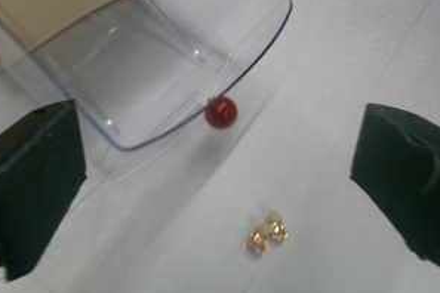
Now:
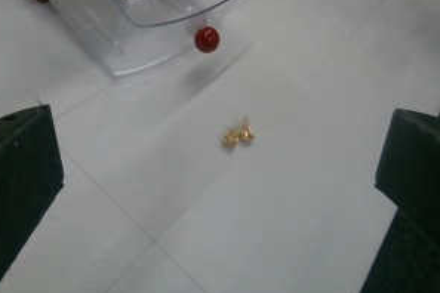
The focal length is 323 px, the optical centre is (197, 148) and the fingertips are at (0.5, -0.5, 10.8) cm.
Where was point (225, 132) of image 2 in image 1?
[251, 230]
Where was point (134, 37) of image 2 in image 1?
[131, 106]
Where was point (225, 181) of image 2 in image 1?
out of view
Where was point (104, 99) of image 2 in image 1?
[96, 203]
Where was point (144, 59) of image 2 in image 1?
[144, 135]
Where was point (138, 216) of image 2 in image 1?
out of view
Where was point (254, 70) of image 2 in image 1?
[280, 128]
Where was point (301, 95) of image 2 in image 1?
[340, 157]
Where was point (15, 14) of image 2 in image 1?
out of view
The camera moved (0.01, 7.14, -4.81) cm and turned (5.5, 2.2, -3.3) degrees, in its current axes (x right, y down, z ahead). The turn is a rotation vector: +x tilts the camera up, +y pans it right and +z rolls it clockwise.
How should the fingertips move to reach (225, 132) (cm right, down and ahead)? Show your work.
In image 1: (251, 230)
Lens distortion: small
With the camera's turn undone = (251, 230) rotated by (-5.5, -2.2, 3.3) degrees = (234, 266)
Shift in y = 266 − 132 = 134 px
Pixels from centre = 266 − 148 = 118 px
Depth = (focal length × move down − pixels from centre × move ahead) ÷ shift = (323 × 7.14 − 118 × (-4.81)) ÷ 134 = (2306.22 − (-567.58)) ÷ 134 = 2873.8 ÷ 134 = 21.4 cm
Right of the camera = (x − centre x) × depth ÷ focal length = (225 − 197) × 21.4 ÷ 323 = 1.9 cm
Down from the camera = (y − centre y) × depth ÷ focal length = (132 − 148) × 21.4 ÷ 323 = -1.1 cm
From the fingertips = (right, down, depth) − fingertips = (1.9, -1.1, 21.4) − (0.5, -0.5, 10.8) = (1.4, -0.6, 10.6) cm
If I closed now, would that point be between the fingertips? no
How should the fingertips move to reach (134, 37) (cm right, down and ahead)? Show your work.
In image 1: (131, 106)
Lens distortion: small
With the camera's turn undone = (131, 106) rotated by (-5.5, -2.2, 3.3) degrees = (120, 133)
Shift in y = 133 − 37 = 96 px
Pixels from centre = 133 − 148 = -15 px
Depth = (focal length × move down − pixels from centre × move ahead) ÷ shift = (323 × 7.14 − (-15) × (-4.81)) ÷ 96 = (2306.22 − 72.15) ÷ 96 = 2234.07 ÷ 96 = 23.3 cm
Right of the camera = (x − centre x) × depth ÷ focal length = (134 − 197) × 23.3 ÷ 323 = -4.5 cm
Down from the camera = (y − centre y) × depth ÷ focal length = (37 − 148) × 23.3 ÷ 323 = -8.0 cm
From the fingertips = (right, down, depth) − fingertips = (-4.5, -8.0, 23.3) − (0.5, -0.5, 10.8) = (-5.0, -7.5, 12.5) cm
If I closed now, would that point be between the fingertips? no
